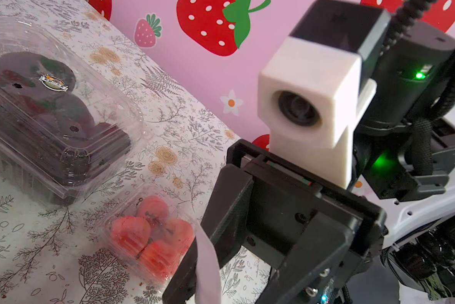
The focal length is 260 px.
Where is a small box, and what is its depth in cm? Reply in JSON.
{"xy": [148, 232], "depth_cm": 27.4}
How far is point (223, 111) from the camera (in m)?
0.67
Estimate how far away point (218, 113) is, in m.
0.68
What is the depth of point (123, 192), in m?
0.33
